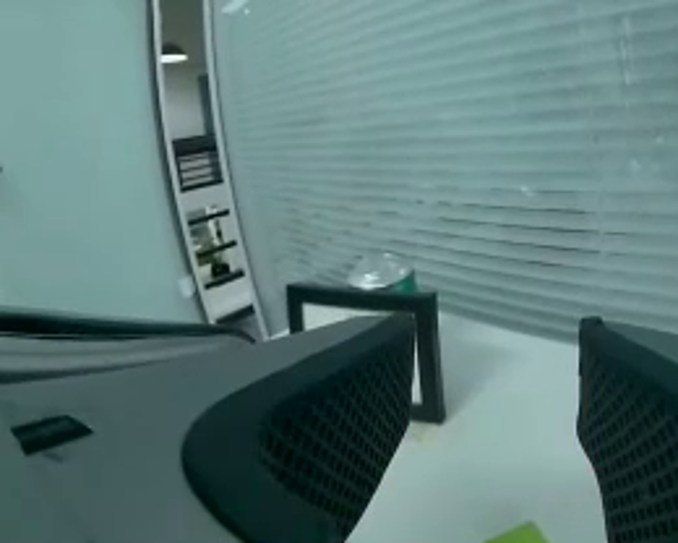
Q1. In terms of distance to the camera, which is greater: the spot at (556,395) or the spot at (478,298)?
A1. The spot at (478,298).

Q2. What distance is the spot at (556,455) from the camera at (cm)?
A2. 26.5 cm.

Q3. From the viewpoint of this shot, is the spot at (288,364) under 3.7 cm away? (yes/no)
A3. No.

